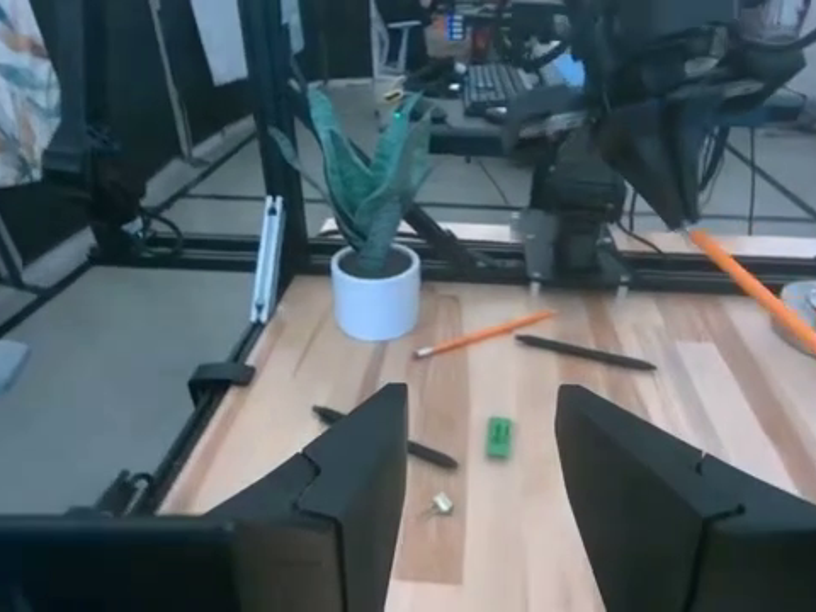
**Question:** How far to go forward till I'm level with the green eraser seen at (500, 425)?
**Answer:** 32.4 centimeters

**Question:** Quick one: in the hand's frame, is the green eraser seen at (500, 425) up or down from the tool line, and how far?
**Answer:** down by 21.1 centimeters

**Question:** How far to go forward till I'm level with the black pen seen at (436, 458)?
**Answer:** 28.7 centimeters

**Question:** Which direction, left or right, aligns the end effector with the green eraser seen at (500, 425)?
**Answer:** right

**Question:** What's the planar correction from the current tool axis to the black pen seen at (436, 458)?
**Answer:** left by 0.8 centimeters, then down by 21.8 centimeters

